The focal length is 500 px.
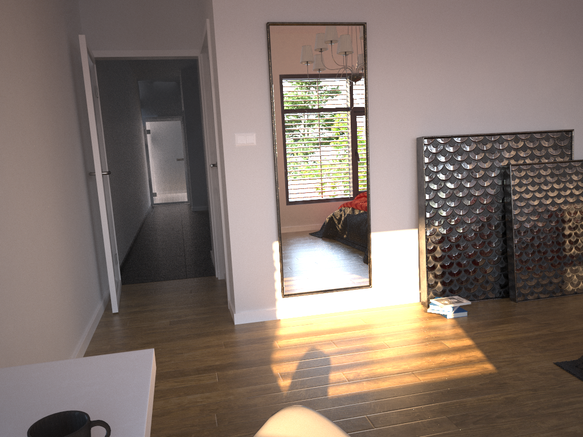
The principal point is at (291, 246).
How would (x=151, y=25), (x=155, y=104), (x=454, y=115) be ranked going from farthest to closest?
(x=155, y=104), (x=151, y=25), (x=454, y=115)

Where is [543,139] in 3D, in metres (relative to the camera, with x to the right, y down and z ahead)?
(1.89, -0.80, 3.78)

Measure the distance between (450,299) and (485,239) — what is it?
1.89 ft

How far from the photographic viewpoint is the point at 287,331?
11.1 ft

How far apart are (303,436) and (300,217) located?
2.95 metres

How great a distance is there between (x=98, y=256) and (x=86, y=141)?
3.07ft

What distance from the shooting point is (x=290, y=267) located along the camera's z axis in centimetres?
359

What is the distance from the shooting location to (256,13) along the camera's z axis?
3254mm

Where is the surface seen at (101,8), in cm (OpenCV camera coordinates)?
(-164, -205, 434)

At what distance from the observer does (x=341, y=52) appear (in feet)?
11.2

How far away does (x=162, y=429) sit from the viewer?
2248 mm

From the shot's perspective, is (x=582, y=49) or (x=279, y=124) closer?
(x=279, y=124)

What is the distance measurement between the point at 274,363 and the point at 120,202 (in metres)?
3.85

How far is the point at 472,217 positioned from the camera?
3.73m

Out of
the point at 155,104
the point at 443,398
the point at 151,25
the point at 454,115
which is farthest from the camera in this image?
the point at 155,104

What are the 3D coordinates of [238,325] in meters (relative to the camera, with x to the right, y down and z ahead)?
(-0.37, 0.56, 3.55)

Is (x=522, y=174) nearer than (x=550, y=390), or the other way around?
(x=550, y=390)

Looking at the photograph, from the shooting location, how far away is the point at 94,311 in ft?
12.2

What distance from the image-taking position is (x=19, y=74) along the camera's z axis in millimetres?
2399

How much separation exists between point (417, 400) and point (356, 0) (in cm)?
258

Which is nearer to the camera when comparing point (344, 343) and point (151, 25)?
point (344, 343)

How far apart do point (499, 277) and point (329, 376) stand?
6.06 ft

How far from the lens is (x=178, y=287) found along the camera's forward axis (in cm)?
465
